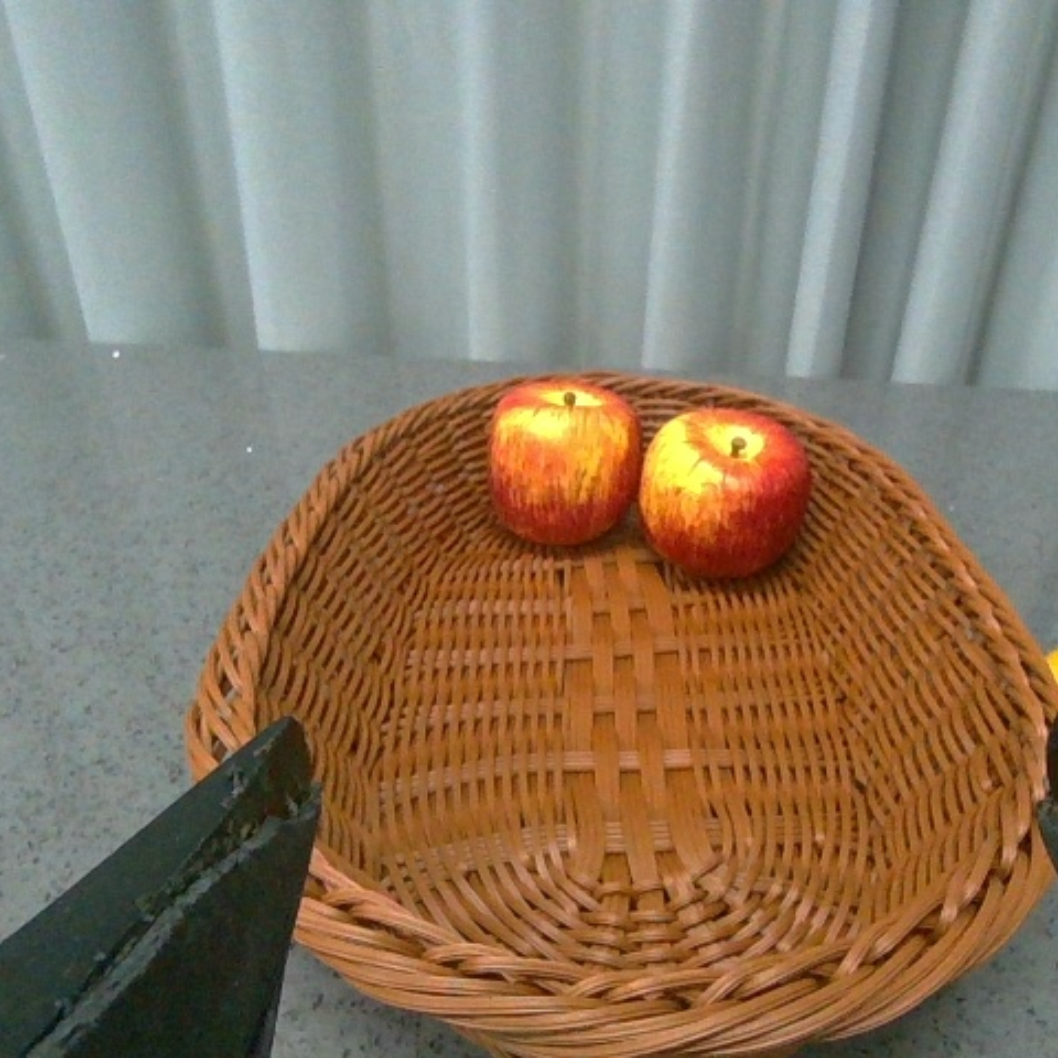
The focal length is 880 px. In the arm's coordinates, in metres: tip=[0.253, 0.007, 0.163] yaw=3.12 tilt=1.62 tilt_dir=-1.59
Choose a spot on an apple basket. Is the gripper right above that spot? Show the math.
Apple basket: at (981, 660)
Spot straight below the gripper: below the image
Gap right in the image ≈ 0.112 m
Gap up in the image ≈ 0.134 m
Image right, in the arm's axes = (cos(yaw), sin(yaw)) = (cos(3.12), sin(3.12)) = (-1.000, 0.022)
Image up, in the arm's axes = (-sin(yaw), cos(yaw)) = (-0.022, -1.000)
Move = gap right × image right + gap up × image up = 0.112 × (-1.000, 0.022) + 0.134 × (-0.022, -1.000) = (-0.115, -0.132) m
Goal = tip + move = (0.253, 0.007) + (-0.115, -0.132) = (0.138, -0.125) m
Length of the move = √((-0.115)² + (-0.132)²) = 0.175 m
Lined up (within 0.02 m)? 0.175 ≥ 0.02, so no
